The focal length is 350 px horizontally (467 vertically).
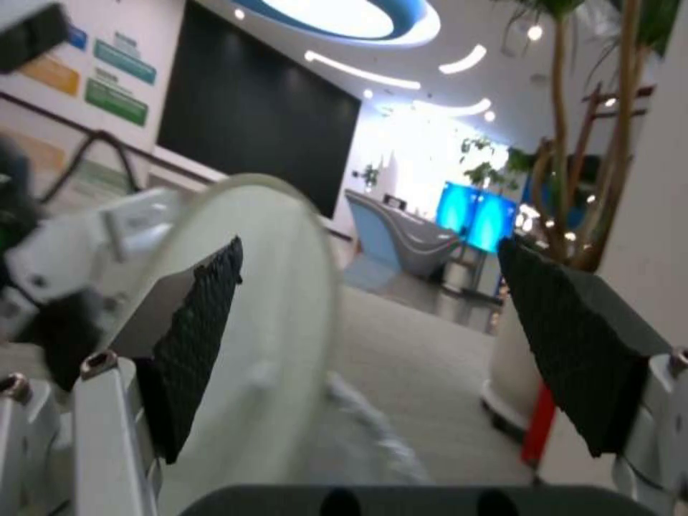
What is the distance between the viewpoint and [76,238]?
19.9cm

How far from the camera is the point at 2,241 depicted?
0.180 m

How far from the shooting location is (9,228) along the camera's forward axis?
184 millimetres

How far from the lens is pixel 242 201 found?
0.729 ft

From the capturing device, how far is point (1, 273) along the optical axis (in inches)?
7.12

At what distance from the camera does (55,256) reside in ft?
0.647
